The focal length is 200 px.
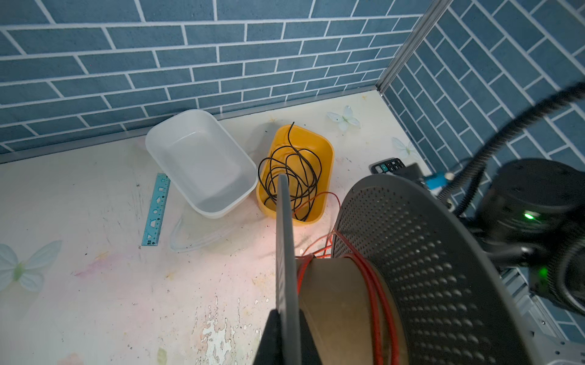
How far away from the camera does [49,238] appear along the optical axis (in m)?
0.398

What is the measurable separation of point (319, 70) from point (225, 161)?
1.311 ft

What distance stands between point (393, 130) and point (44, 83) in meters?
0.897

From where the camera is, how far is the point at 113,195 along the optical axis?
45.1 centimetres

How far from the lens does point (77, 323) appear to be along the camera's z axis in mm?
364

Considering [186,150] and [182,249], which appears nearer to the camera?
[182,249]

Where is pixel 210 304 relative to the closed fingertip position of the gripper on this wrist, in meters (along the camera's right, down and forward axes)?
(-0.150, 0.150, 0.325)

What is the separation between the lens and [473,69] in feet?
1.902

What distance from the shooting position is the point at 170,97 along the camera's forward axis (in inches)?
19.88

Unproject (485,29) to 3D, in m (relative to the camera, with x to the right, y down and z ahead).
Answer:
(0.523, -0.416, 0.537)

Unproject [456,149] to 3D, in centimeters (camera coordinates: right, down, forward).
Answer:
(56.3, -15.2, 67.1)

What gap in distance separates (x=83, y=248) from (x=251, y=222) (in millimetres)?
333

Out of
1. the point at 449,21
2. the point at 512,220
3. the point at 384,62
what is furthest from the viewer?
the point at 384,62

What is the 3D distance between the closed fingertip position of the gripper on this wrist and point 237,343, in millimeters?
390

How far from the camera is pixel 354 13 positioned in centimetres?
51.7

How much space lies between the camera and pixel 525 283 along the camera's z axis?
0.617m

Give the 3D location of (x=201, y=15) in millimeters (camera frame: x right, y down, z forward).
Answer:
(-156, -324, 387)

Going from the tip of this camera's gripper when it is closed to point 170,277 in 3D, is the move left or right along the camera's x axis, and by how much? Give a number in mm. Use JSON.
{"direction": "left", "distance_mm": 233}

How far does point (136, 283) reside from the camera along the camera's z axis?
403mm

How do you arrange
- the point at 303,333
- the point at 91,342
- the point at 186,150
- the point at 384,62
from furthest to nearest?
the point at 384,62
the point at 186,150
the point at 91,342
the point at 303,333

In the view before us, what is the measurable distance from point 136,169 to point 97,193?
0.086 m

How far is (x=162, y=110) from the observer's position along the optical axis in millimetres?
524

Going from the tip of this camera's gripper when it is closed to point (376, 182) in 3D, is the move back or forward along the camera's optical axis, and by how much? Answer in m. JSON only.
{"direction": "forward", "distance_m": 0.045}

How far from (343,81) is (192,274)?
2.407 ft

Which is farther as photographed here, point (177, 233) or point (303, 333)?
point (177, 233)

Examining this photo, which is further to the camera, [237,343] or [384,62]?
[384,62]

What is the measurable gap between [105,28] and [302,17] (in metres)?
0.381
